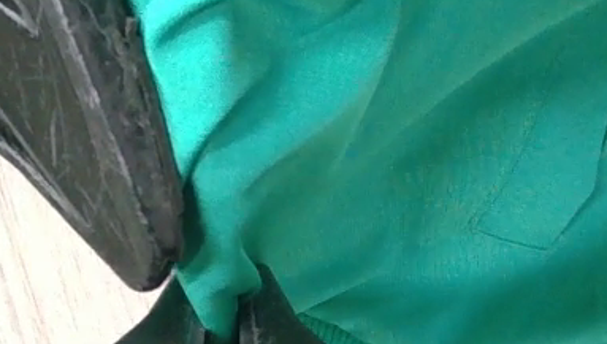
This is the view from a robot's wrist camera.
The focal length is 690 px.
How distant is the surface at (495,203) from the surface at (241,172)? 9.6 centimetres
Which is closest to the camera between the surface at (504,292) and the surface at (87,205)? The surface at (87,205)
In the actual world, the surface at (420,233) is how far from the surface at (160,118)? 9.1 centimetres
